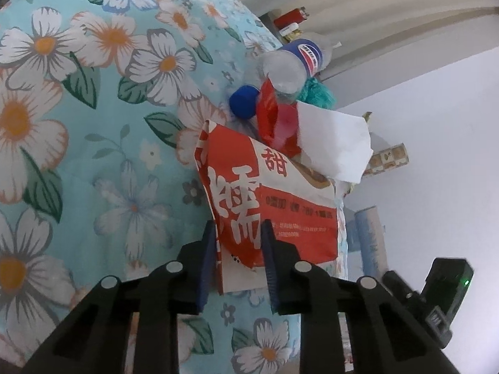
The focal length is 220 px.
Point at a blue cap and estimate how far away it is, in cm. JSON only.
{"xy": [244, 103], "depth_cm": 19.7}
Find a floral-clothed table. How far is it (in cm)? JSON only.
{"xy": [62, 126], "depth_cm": 8.2}
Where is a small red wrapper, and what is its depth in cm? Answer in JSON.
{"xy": [270, 115], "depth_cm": 18.7}
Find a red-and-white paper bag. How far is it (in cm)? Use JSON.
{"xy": [267, 196], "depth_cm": 13.8}
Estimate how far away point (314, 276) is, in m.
0.071
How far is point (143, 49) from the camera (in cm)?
13.5
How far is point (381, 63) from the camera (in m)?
1.118
